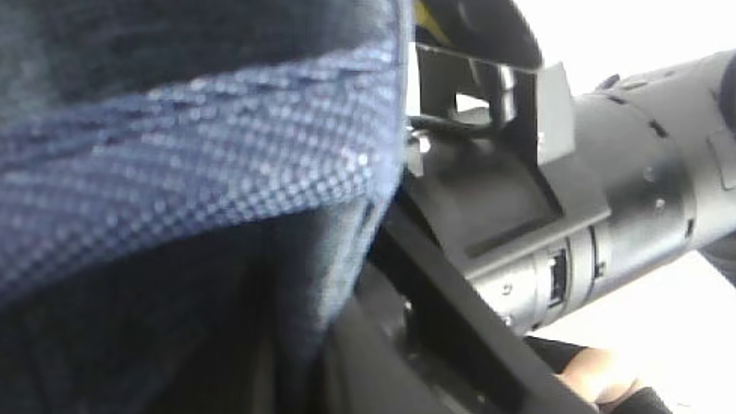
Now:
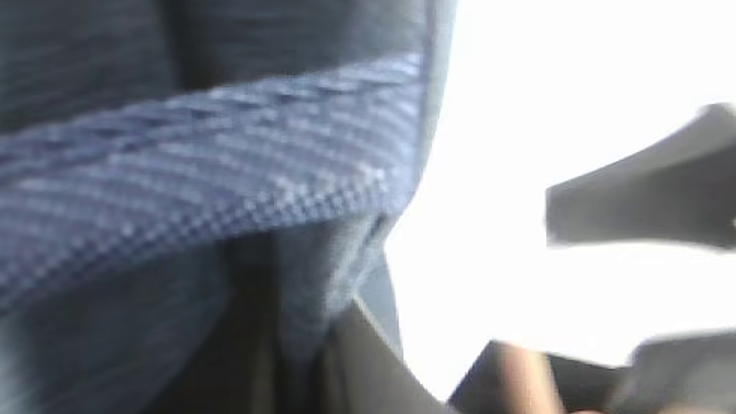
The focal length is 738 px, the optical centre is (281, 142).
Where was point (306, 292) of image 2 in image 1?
moved
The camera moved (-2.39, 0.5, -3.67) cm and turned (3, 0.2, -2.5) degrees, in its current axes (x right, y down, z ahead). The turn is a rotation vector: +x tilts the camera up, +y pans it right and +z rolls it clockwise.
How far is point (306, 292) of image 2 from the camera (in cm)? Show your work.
In image 1: it moved, so can't triangulate
Depth by eye ≈ 9.8 cm
